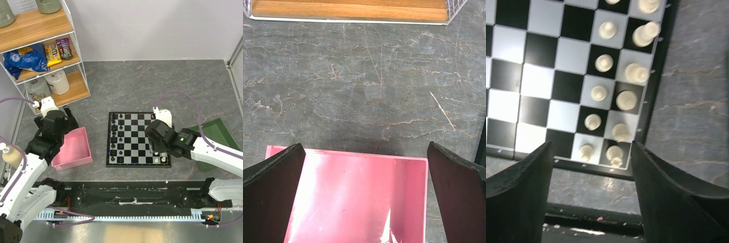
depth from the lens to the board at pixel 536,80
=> 221 mm
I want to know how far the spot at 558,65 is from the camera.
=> 219 mm
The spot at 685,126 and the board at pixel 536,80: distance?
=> 175 mm
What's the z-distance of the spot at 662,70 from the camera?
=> 228 mm
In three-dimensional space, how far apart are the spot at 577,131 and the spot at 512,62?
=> 98 mm
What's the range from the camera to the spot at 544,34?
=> 211 mm
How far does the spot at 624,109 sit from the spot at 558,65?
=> 81 mm
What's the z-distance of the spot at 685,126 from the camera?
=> 259 mm
